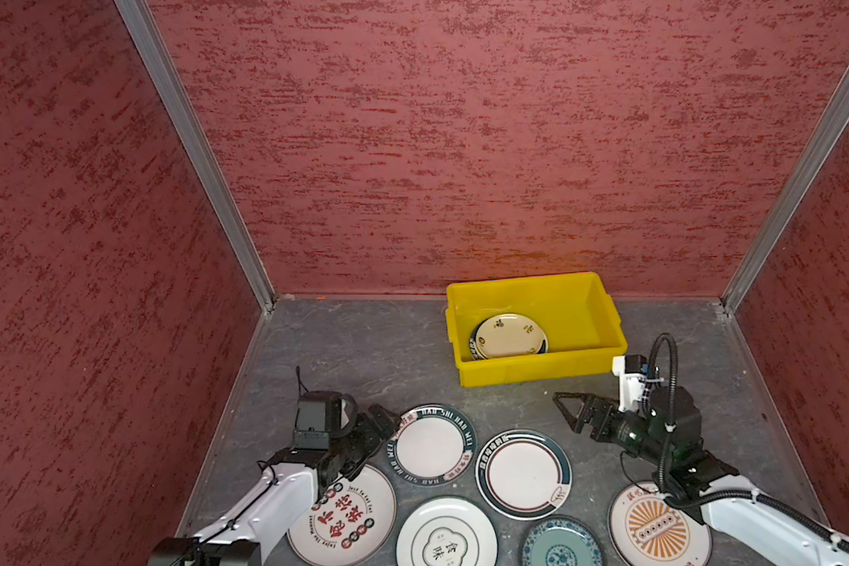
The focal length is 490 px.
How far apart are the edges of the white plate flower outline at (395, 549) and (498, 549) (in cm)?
17.8
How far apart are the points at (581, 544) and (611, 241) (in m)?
0.68
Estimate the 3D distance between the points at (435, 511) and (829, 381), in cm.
79.7
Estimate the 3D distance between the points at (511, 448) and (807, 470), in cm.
61.9
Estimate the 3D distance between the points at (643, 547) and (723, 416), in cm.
35.6
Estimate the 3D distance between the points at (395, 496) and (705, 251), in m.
0.91
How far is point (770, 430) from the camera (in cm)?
105.3
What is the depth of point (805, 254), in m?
1.02
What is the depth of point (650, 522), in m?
0.88
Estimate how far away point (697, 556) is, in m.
0.83
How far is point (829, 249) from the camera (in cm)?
94.8
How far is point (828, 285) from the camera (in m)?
0.95
